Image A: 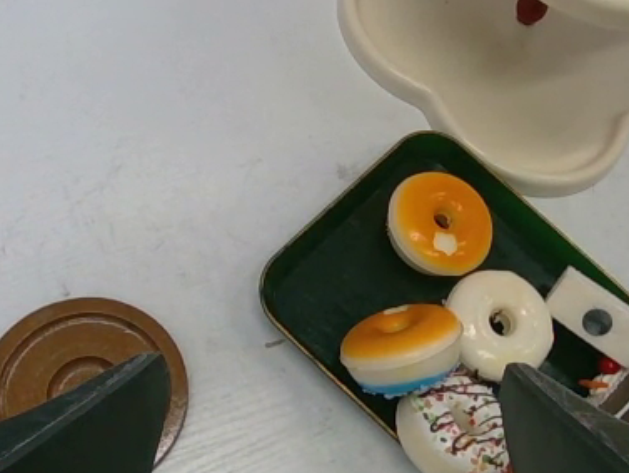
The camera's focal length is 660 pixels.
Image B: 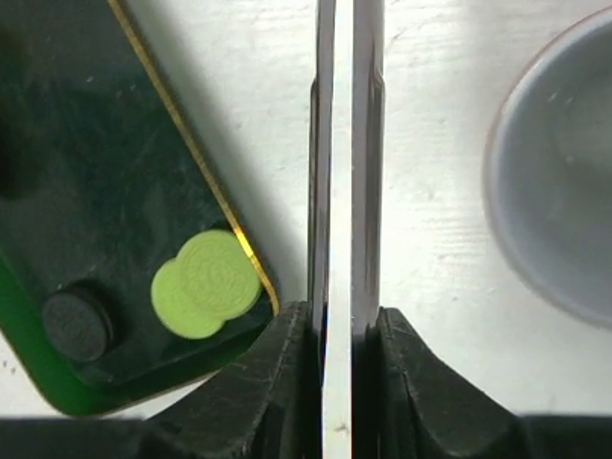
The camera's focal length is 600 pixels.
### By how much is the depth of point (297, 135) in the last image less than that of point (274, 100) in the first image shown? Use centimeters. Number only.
18.7

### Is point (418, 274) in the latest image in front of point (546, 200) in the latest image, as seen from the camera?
nope

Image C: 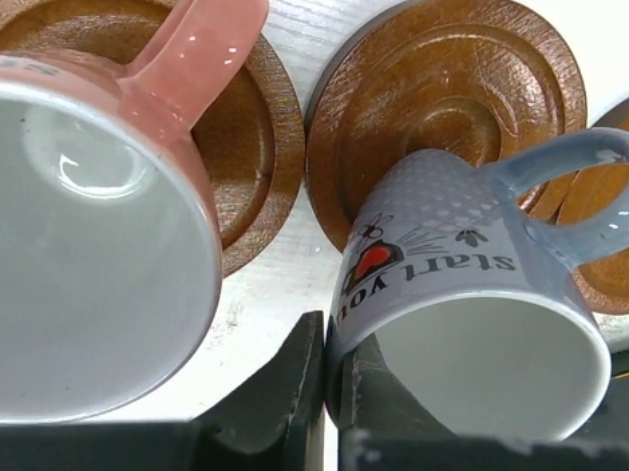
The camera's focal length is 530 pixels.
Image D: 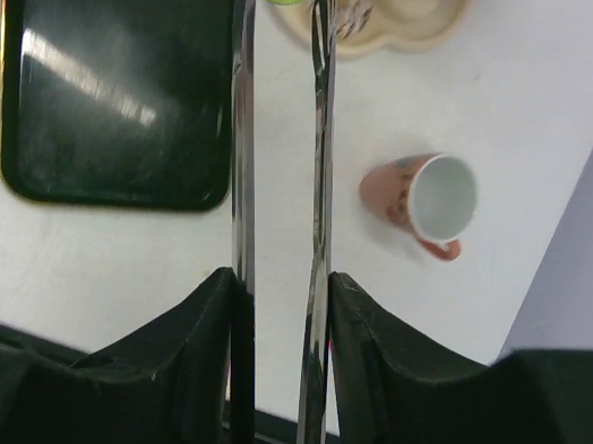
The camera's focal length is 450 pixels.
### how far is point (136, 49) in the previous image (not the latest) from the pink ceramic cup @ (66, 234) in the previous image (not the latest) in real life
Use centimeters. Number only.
5.8

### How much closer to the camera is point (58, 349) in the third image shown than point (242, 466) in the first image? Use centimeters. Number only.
24.2

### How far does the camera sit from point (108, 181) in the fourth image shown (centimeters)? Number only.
37.8

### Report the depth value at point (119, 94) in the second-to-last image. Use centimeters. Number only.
9.5

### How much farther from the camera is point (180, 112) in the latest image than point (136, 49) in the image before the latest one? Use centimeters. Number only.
23.2

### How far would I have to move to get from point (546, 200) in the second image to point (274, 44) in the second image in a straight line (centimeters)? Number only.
13.9

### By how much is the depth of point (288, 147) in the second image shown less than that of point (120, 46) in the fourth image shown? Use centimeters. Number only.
8.9

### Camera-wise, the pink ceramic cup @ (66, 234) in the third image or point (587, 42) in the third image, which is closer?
pink ceramic cup @ (66, 234) in the third image

